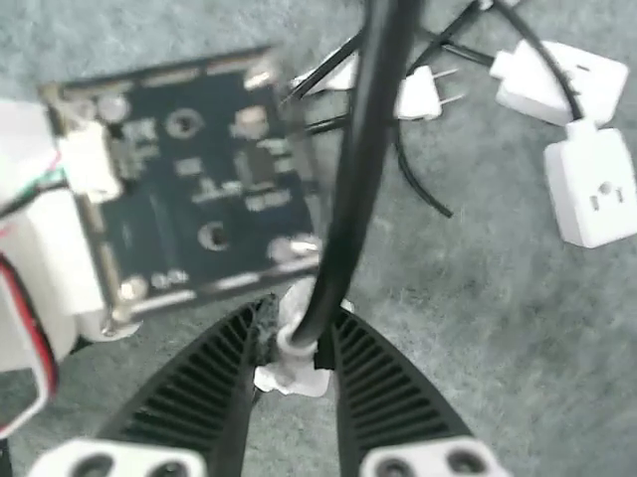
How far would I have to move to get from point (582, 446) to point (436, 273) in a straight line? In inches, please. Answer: Approx. 4 inches
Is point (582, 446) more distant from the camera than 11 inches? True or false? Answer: False
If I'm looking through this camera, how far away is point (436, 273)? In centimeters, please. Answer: Approx. 23 centimeters
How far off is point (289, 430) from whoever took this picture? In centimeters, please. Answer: Approx. 22 centimeters
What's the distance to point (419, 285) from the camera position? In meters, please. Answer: Approx. 0.23 meters
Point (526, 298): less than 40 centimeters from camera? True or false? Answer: True
